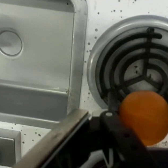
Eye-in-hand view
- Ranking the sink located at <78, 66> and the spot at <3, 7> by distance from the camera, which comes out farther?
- the spot at <3, 7>
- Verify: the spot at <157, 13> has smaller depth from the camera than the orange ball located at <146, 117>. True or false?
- false
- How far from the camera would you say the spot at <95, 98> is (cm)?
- 23.3 cm
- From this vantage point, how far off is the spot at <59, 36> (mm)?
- 296 mm
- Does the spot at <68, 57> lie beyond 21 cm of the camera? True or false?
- true
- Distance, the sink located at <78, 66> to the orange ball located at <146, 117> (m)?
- 0.121 m
